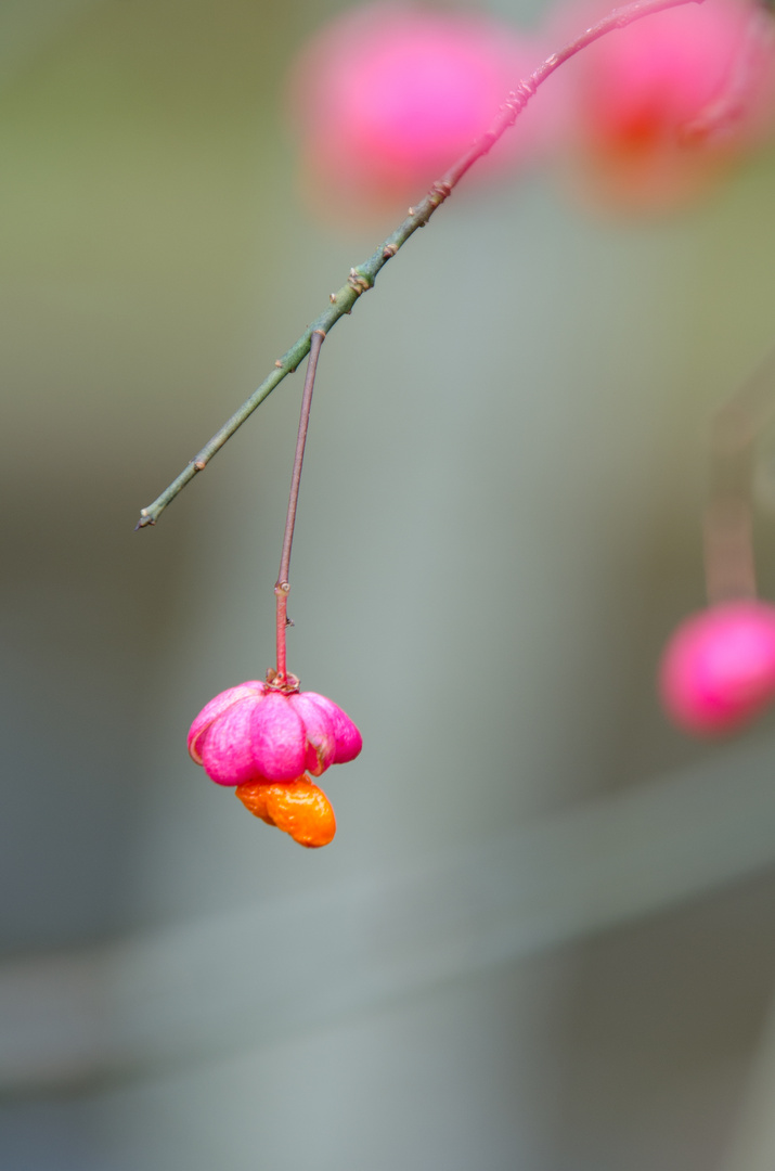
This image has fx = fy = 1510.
Prompt: Tell me if the surface at column 208, row 748 is nearer to the camera than 30 centimeters. Answer yes or no.
Response: yes

Prompt: Tell me if the slender stalk at column 292, row 505 is nearer to the camera than 20 centimeters. Answer yes or no.
Response: yes

Prompt: Tell me if the orange seed is nearer to the camera than 20 centimeters. Answer yes or no.
Response: yes

Prompt: Tell me if the lobed pink fruit at column 271, row 734 is nearer to the camera than 30 centimeters. Answer yes or no.
Response: yes

